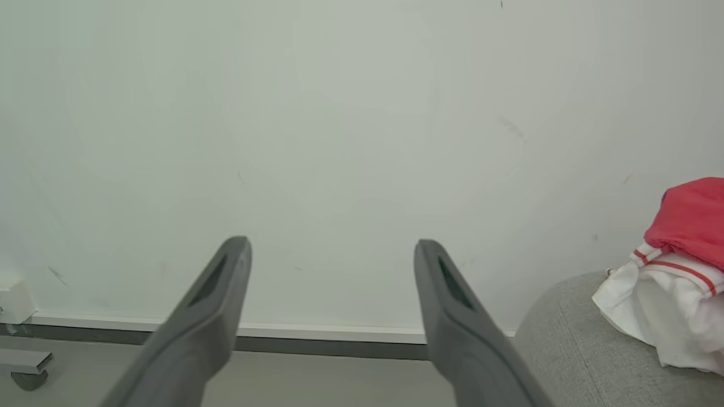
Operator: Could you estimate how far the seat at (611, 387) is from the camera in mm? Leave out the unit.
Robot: 309
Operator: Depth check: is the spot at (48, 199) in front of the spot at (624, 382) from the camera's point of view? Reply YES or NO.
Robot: NO
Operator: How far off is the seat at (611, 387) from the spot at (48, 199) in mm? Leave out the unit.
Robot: 946
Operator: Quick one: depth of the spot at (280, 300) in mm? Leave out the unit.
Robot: 795
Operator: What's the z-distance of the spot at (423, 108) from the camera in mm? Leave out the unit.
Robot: 620
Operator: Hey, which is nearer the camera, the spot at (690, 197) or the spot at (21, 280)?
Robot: spot at (690, 197)
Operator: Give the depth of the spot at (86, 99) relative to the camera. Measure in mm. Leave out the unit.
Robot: 688
